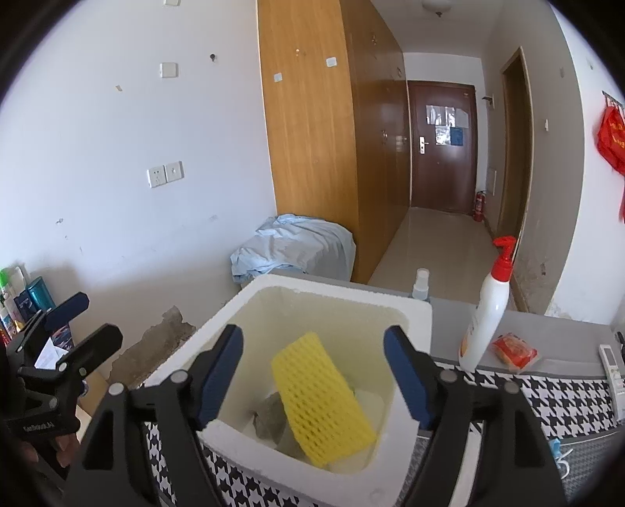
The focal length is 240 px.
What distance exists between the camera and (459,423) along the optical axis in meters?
0.047

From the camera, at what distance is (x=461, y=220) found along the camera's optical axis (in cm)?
288.6

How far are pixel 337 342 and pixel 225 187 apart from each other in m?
1.187

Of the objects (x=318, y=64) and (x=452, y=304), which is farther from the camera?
(x=318, y=64)

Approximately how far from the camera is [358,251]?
1490 millimetres

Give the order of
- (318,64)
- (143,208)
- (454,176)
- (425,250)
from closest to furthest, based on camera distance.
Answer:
(143,208) → (318,64) → (425,250) → (454,176)

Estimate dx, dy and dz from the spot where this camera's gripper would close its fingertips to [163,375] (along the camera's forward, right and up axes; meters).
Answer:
(0.009, -0.112, -0.045)

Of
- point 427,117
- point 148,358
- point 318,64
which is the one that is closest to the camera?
point 148,358

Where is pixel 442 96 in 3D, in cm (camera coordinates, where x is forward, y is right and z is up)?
(239.8, 185.2, 241.5)

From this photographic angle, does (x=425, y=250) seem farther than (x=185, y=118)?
Yes

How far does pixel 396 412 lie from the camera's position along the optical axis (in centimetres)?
11.0

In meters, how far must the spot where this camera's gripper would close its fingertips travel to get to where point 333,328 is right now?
0.108

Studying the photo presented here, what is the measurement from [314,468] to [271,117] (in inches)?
63.23

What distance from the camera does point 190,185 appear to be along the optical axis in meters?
0.998

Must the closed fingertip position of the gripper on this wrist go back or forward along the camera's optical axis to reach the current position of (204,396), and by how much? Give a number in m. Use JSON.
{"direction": "back", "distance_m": 0.065}

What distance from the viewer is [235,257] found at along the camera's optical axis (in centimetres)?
127.2

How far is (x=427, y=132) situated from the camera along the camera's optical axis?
2802mm

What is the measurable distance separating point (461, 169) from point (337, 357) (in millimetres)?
3660

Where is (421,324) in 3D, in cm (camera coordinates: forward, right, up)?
(17.0, 8.5, -4.6)

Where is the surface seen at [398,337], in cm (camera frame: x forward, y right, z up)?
(9.4, 3.6, -3.1)

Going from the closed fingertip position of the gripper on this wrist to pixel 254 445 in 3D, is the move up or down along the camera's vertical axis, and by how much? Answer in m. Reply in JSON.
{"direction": "down", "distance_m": 0.059}

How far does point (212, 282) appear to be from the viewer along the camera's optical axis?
1235mm

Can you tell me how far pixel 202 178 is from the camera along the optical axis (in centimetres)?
104.7

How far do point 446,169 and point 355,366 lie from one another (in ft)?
11.922

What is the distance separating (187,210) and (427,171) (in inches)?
130.13

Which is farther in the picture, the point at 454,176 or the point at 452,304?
the point at 454,176

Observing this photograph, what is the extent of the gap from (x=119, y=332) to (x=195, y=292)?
1.148 m
